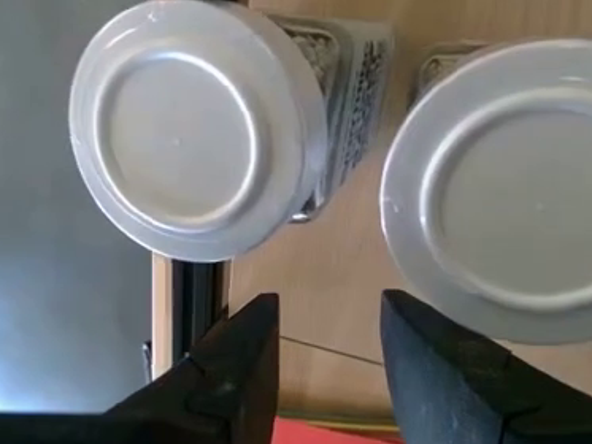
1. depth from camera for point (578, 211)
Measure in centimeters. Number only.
6.7
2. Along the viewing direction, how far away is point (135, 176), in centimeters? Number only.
8.6
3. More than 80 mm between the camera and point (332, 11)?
yes
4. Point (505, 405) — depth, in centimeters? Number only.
6.1
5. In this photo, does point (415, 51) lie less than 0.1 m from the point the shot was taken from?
no
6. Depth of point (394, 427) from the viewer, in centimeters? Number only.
26.4
